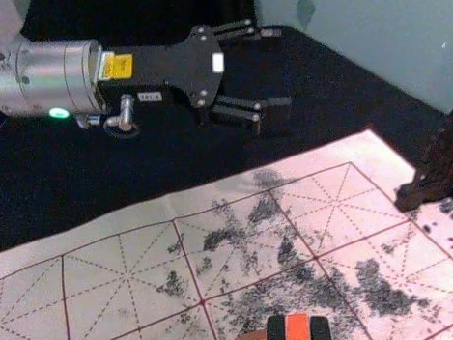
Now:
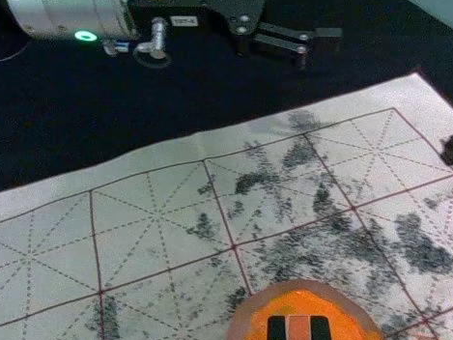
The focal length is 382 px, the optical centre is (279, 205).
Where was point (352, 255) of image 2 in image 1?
[315, 303]
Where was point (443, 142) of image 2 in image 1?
[396, 191]
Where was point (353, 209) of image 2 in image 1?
[316, 258]
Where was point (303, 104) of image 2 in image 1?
[267, 163]
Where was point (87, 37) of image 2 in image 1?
[60, 114]
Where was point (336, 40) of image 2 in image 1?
[287, 108]
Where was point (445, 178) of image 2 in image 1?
[400, 224]
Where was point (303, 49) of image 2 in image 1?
[257, 117]
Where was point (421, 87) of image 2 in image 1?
[374, 142]
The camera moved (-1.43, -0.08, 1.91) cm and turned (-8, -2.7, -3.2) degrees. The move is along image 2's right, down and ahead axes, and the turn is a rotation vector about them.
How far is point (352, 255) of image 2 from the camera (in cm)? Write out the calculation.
In image 1: (315, 303)
Lens distortion: small
With the camera's turn undone = (315, 303) rotated by (8, 2.7, 3.2) degrees = (328, 250)
Shift in x = 328 - 352 = -24 px
Pixels from centre = 328 - 279 = 49 px
Depth = (focal length * move right - pixels from centre * move ahead) / shift = (382 * (-1.43) - 49 * 1.91) / (-24) = (-546.26 - 93.59) / (-24) = -639.85 / (-24) = 26.7 cm
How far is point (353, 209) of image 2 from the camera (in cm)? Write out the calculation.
In image 1: (316, 258)
Lens distortion: small
With the camera's turn undone = (316, 258) rotated by (8, 2.7, 3.2) degrees = (332, 207)
Shift in x = 332 - 353 = -21 px
Pixels from centre = 332 - 279 = 53 px
Depth = (focal length * move right - pixels from centre * move ahead) / shift = (382 * (-1.43) - 53 * 1.91) / (-21) = (-546.26 - 101.23) / (-21) = -647.49 / (-21) = 30.8 cm
